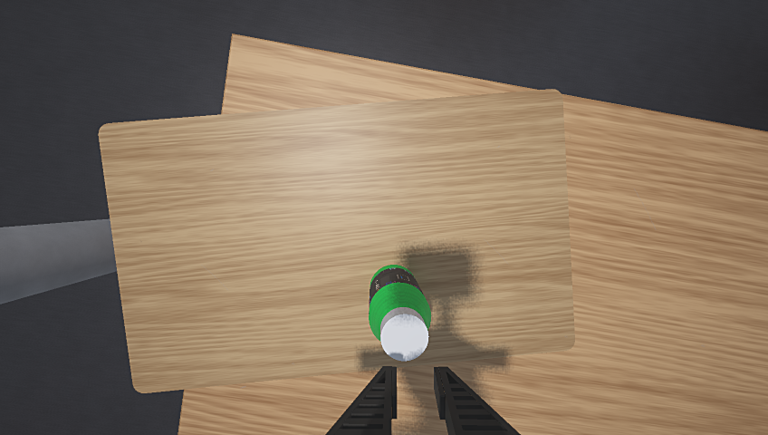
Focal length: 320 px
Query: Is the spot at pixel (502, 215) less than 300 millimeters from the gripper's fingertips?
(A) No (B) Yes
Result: B
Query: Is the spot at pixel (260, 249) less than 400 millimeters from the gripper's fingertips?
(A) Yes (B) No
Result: A
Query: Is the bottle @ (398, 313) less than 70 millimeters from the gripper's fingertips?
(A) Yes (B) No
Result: A
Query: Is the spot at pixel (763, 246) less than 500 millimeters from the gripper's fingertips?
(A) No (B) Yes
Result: B
